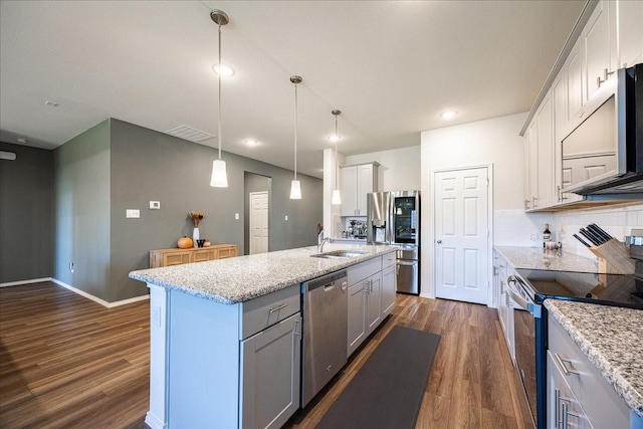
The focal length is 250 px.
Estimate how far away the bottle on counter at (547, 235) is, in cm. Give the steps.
Endpoints: (546, 223), (545, 247)
Actual span ≈ 29.7 cm
Apparent span = √((546 - 545)² + (247 - 223)²) = 24 px
Depth = focal length · actual span / apparent span = 250 · 29.7 / 24 = 309.4 cm
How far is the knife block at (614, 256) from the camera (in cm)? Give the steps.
Endpoints: (611, 238), (630, 274)
Actual span ≈ 25.9 cm
Apparent span = √((630 - 611)² + (274 - 238)²) = 41 px
Depth = focal length · actual span / apparent span = 250 · 25.9 / 41 = 157.9 cm
